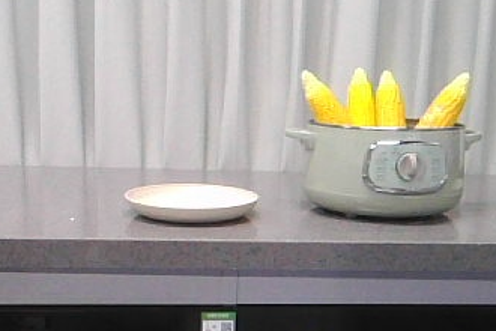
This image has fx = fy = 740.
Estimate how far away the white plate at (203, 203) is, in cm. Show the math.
Physical size ≈ 17.6 cm
Endpoints: (128, 203), (256, 203)
Size in pixels = 256 - 128 = 128 px
Distance from the camera = focal length · physical size / size in pixels = 740 · 17.6 / 128 = 101.8 cm
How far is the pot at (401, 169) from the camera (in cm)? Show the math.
Physical size ≈ 21.9 cm
Endpoints: (309, 167), (464, 172)
Size in pixels = √((464 - 309)² + (172 - 167)²) = 155 px
Distance from the camera = focal length · physical size / size in pixels = 740 · 21.9 / 155 = 104.6 cm
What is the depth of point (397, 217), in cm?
105.7
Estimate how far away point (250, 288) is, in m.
0.929
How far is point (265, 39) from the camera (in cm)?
150.0
